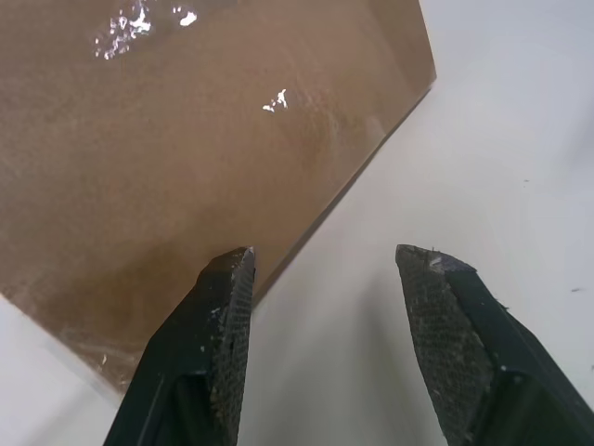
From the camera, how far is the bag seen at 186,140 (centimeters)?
9.9 cm.
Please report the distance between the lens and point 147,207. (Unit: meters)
0.092 m.
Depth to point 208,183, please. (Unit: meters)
0.102 m.
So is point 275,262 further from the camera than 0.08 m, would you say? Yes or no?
Yes.
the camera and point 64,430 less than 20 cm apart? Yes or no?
Yes.
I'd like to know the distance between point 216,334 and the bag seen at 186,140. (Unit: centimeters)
5.6 cm.
